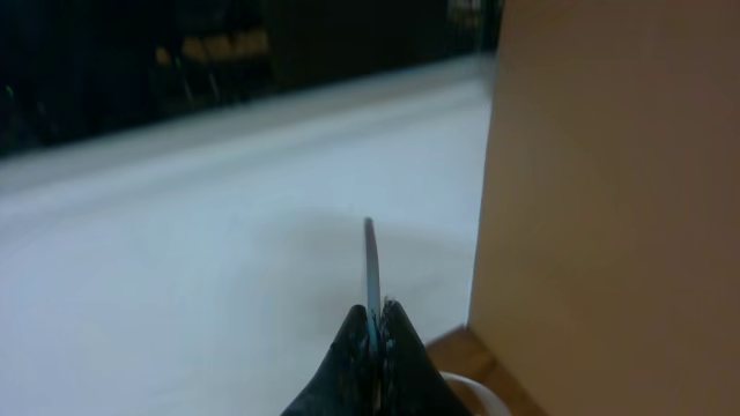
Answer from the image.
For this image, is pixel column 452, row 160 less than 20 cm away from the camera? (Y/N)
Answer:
N
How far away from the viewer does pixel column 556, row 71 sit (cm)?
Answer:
31.1
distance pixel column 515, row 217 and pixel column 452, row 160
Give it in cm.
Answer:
9.6
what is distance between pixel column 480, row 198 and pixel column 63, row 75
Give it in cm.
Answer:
41.7
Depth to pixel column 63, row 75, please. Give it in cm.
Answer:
28.8
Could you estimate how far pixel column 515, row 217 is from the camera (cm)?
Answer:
41.3
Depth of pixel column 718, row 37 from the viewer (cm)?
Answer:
21.4
